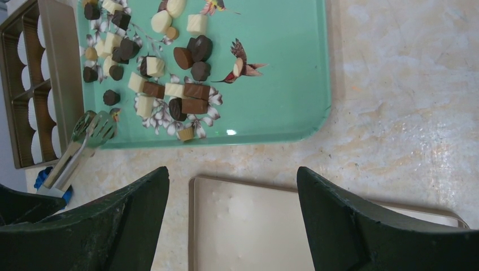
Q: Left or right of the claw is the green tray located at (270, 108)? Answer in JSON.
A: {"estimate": "right"}
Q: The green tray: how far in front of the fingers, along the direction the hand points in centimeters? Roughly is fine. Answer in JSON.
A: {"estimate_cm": 15}
